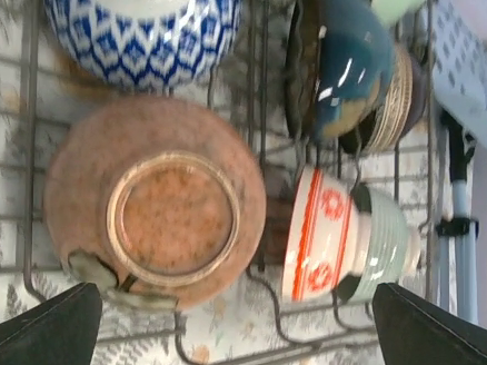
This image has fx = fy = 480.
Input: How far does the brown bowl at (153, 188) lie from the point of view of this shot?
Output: Around 23.1 cm.
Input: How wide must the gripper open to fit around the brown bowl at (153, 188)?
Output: Around 11.5 cm.
